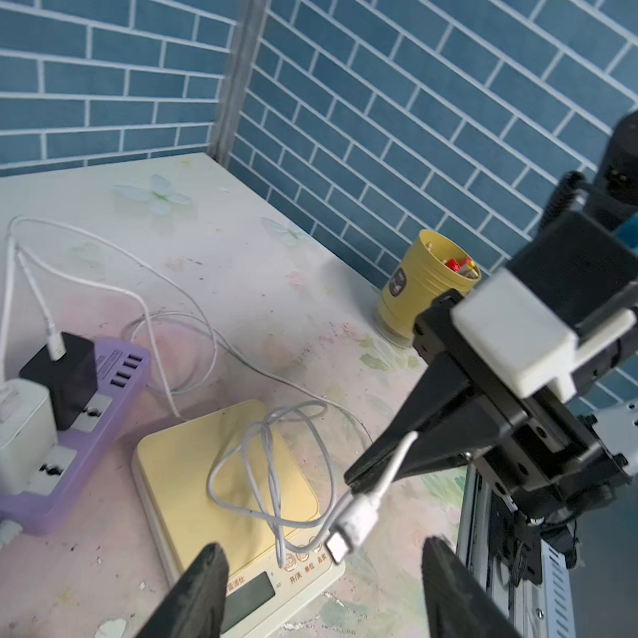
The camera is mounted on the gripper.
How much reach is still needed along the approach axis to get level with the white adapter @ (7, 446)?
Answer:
around 9.7cm
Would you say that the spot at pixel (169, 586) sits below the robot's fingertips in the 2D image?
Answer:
yes
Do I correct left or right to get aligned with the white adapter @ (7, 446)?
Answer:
left
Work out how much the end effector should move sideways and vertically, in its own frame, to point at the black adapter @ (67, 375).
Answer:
17.9cm to the left, 4.5cm down
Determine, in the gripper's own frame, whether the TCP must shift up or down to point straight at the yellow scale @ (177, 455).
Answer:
down
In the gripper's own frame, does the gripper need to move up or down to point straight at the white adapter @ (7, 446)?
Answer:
down
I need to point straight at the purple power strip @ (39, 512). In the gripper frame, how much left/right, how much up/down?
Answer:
18.8cm to the left, 11.3cm down
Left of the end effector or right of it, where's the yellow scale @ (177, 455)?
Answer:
left
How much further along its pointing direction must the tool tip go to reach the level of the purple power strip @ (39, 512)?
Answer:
around 10.1cm
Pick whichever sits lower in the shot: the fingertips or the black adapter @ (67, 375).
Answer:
the fingertips
